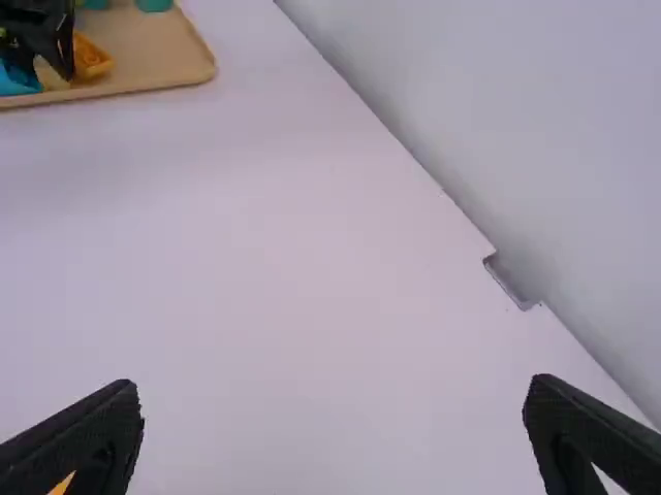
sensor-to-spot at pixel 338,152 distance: 45.8 centimetres
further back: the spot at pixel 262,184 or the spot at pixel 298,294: the spot at pixel 262,184
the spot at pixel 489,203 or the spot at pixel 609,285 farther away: the spot at pixel 489,203
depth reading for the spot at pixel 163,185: 37.1 centimetres
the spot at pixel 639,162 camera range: 32.1 centimetres
